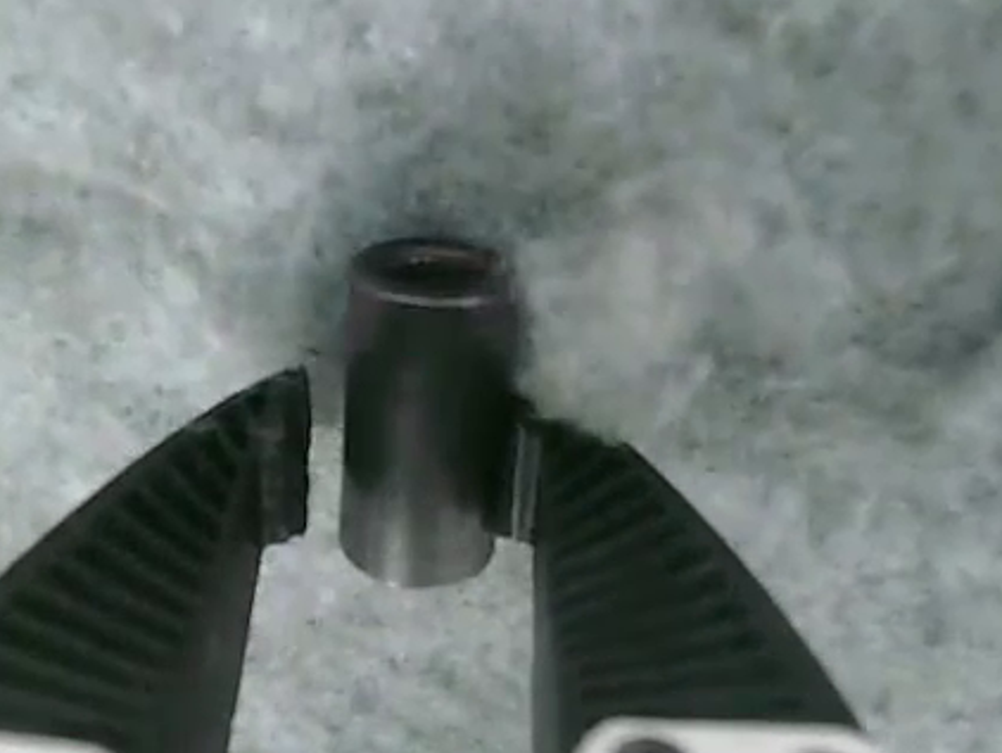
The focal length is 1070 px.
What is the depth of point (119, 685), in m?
0.082
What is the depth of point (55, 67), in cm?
11.5
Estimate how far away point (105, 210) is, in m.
0.121
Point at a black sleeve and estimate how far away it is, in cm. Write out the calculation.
Pixel: (423, 409)
Endpoints: (437, 585), (442, 239)
Size in the image = √((442 − 437)² + (585 − 239)²) = 346 px
True size ≈ 3.8 cm
Distance from the camera = focal length × true size / size in the image = 1070 × 3.8 / 346 = 11.8 cm
